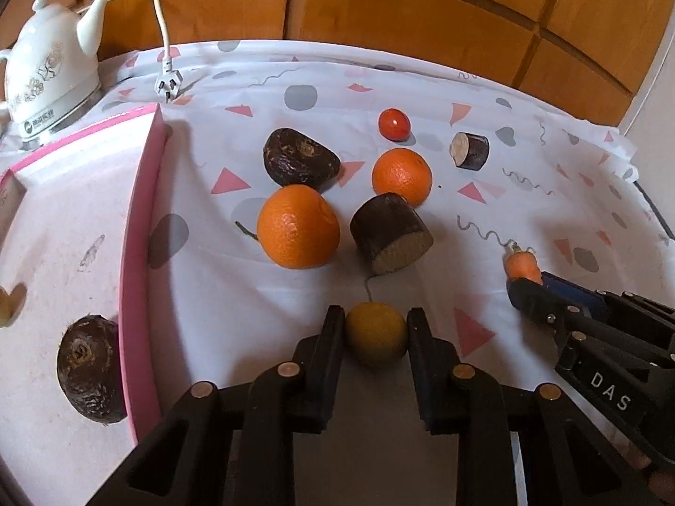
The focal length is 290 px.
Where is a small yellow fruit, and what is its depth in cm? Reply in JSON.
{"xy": [375, 334], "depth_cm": 10.7}
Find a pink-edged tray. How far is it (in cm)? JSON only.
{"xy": [141, 212], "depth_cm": 10.9}
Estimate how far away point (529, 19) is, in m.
0.32
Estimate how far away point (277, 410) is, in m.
0.06
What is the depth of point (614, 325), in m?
0.12
